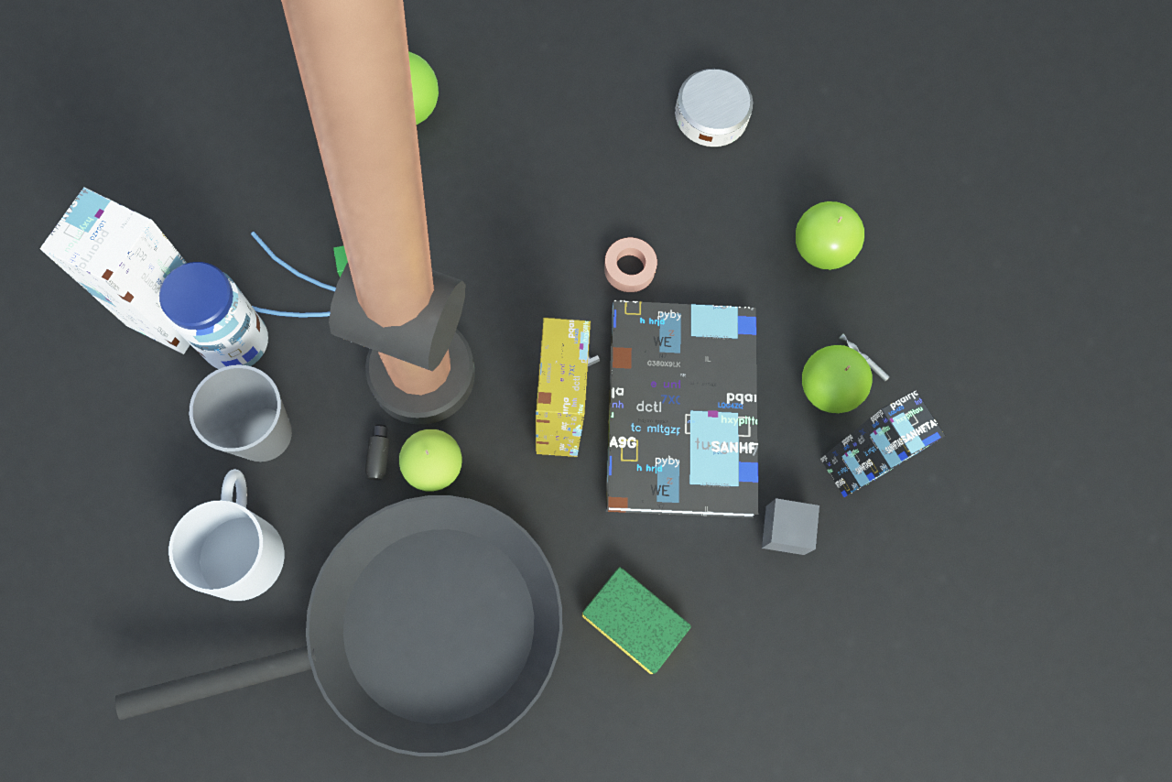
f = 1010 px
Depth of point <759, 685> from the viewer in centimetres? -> 99.0cm.
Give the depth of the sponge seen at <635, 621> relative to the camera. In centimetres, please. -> 97.5cm.
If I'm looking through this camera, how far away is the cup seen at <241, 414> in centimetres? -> 103.2cm.
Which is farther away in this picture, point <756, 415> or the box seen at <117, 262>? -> Point <756, 415>.
